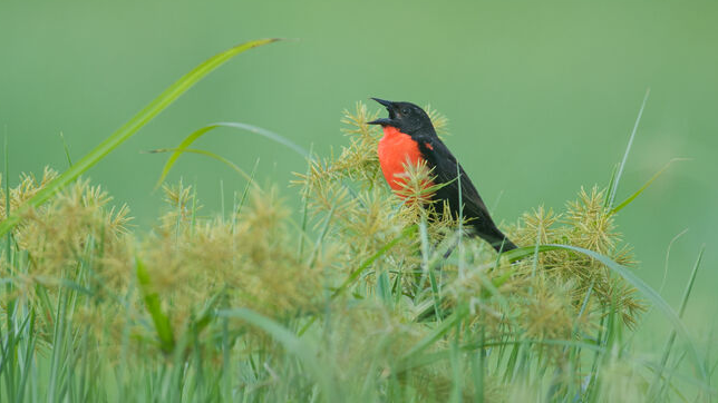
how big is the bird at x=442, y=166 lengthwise 18.6 centimeters
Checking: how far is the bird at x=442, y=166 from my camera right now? 115.6 centimeters
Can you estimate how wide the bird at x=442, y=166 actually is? 6.0 centimeters
